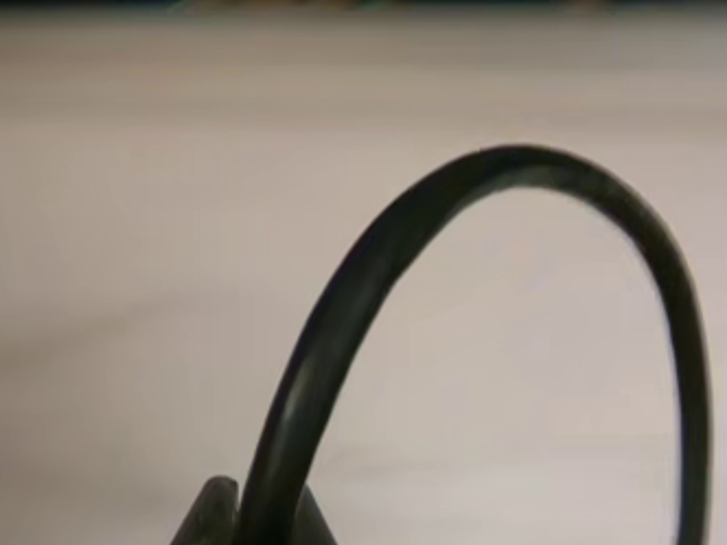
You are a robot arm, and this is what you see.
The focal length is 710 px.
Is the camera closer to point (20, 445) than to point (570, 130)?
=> No
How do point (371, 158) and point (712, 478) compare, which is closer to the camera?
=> point (371, 158)
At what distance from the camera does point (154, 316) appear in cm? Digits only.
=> 34.8
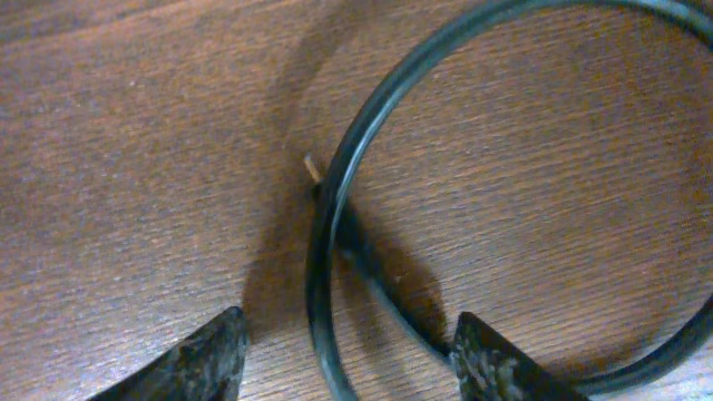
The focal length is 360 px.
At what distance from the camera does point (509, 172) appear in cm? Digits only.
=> 10.1
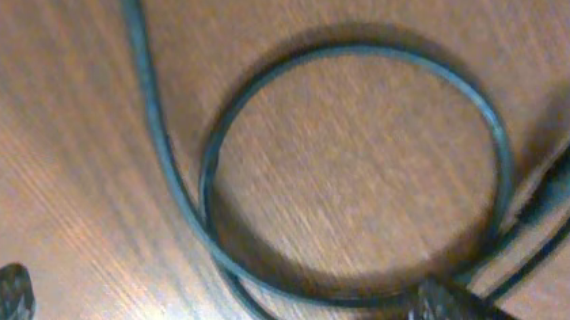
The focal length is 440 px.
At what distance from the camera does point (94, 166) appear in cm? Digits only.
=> 16.3
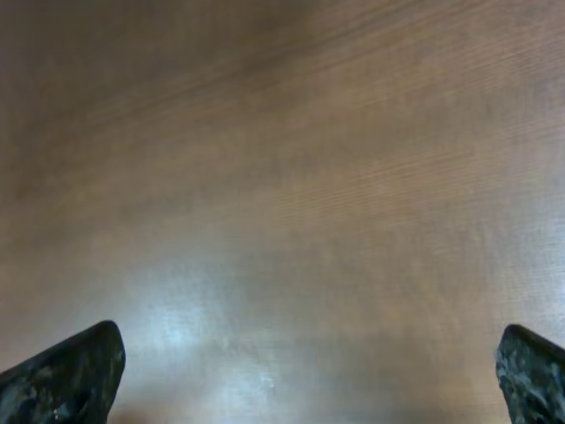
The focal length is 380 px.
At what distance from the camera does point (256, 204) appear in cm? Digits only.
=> 27.7
